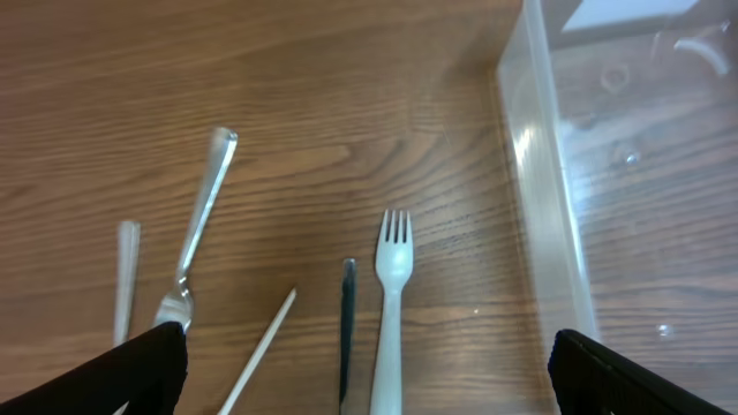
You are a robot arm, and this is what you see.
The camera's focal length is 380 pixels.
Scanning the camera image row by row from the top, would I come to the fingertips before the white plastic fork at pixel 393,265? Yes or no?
No.
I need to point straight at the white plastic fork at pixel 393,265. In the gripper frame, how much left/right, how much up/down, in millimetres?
You'd move 17 mm right and 77 mm down.
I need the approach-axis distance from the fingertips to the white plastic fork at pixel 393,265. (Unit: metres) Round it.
About 0.14 m, forward only.
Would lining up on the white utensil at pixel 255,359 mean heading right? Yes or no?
no
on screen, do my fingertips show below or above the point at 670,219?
In the shot, the fingertips are below the point at 670,219.
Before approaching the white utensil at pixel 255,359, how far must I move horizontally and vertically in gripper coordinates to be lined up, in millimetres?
You'd move 82 mm left and 143 mm down.
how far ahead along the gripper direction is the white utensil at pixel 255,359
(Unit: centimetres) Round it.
12 cm or so.
